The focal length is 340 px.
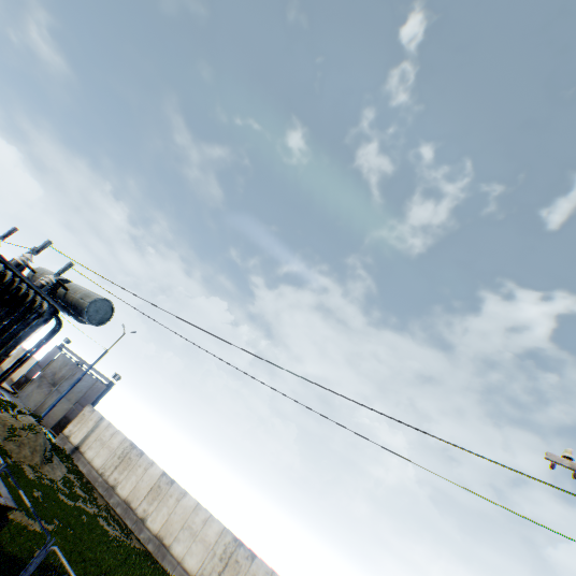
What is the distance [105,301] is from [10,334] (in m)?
2.22

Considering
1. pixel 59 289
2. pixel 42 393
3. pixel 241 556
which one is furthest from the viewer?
pixel 42 393

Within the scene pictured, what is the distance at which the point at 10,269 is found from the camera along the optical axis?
7490mm

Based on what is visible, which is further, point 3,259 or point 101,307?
point 101,307

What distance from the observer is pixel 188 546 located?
62.1 feet

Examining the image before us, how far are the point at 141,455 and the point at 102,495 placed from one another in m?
3.73

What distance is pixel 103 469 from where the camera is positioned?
23875 mm

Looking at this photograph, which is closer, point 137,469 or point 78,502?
point 78,502

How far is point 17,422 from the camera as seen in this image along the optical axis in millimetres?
19802

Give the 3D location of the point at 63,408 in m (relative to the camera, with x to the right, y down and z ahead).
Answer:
(-20.17, 10.99, 29.27)

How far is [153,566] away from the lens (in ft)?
57.0

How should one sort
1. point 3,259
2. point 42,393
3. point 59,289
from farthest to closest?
point 42,393
point 59,289
point 3,259

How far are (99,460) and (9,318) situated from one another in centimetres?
2281

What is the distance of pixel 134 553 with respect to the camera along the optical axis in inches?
687

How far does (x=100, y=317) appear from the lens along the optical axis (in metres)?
9.11

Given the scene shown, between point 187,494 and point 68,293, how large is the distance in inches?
694

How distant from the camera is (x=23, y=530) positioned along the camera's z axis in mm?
11981

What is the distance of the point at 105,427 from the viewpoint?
86.8 ft

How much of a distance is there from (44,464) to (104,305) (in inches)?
712

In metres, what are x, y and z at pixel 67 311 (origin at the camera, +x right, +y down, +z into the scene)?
(-5.92, 0.67, 8.90)

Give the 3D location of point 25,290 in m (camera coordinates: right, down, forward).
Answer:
(-5.86, 0.10, 7.40)

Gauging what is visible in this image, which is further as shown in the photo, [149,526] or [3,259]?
[149,526]

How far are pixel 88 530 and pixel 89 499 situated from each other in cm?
518
